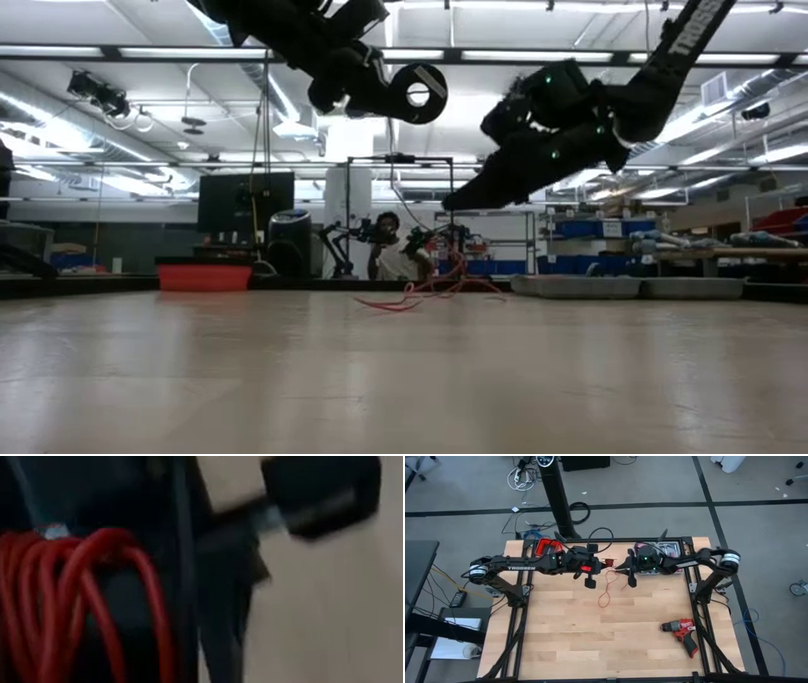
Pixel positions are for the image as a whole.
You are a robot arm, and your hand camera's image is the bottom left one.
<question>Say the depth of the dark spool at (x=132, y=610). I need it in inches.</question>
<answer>It's about 4.0 in away.</answer>
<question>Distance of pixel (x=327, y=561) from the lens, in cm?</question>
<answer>The camera is 37.9 cm from pixel (x=327, y=561).</answer>
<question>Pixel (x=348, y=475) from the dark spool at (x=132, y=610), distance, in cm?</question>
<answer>About 11.6 cm apart.</answer>
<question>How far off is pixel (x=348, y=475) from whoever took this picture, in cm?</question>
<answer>I'd estimate 18.8 cm.</answer>
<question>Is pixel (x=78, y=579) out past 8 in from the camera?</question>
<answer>No.</answer>
